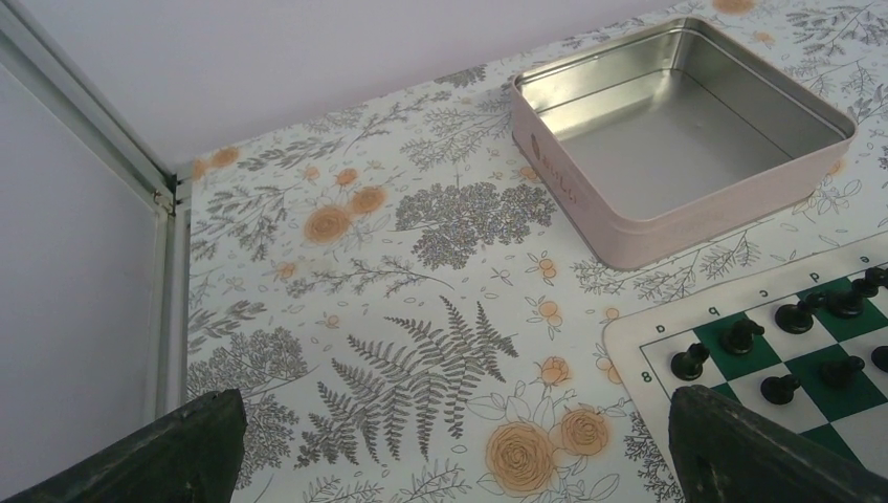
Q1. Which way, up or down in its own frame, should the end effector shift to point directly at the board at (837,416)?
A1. down

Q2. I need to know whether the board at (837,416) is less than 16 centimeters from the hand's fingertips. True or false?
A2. false

